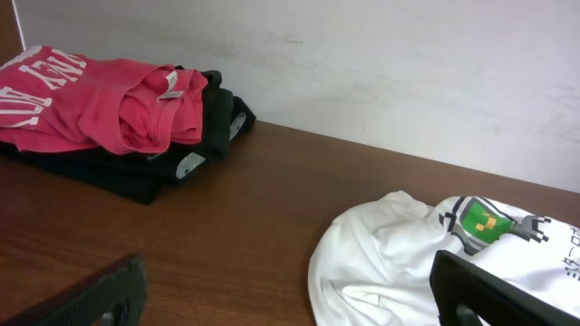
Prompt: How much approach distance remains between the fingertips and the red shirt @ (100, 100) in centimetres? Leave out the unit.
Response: 25.0

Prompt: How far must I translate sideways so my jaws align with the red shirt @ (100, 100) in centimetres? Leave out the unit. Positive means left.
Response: +21.1

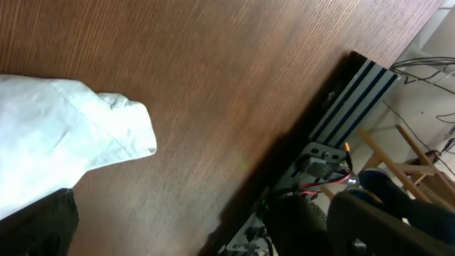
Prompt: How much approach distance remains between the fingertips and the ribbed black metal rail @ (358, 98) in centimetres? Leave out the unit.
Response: 19.7

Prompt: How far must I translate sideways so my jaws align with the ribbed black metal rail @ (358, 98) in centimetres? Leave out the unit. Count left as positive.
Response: -16.8

